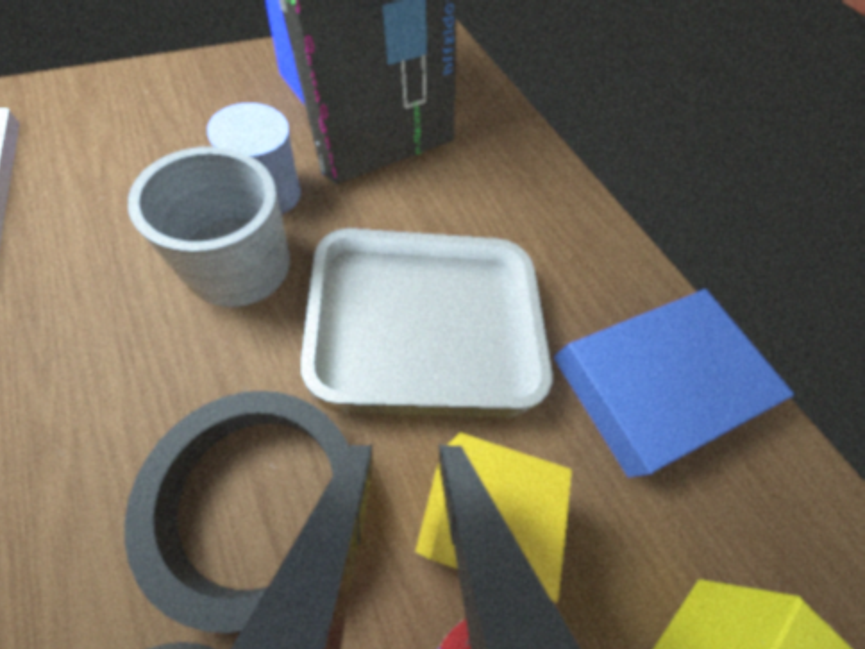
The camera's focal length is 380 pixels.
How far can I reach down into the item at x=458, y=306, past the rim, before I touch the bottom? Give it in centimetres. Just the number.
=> 1.5
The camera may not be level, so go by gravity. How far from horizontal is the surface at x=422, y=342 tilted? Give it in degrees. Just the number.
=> 0
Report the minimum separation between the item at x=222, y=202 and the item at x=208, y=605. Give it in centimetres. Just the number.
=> 6.3
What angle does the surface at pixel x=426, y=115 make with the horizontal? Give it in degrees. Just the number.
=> 72
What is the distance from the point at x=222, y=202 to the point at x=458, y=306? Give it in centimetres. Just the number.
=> 16.1
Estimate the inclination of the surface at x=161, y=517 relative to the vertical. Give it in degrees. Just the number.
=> 1
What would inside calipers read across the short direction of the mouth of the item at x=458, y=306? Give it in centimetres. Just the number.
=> 10.1
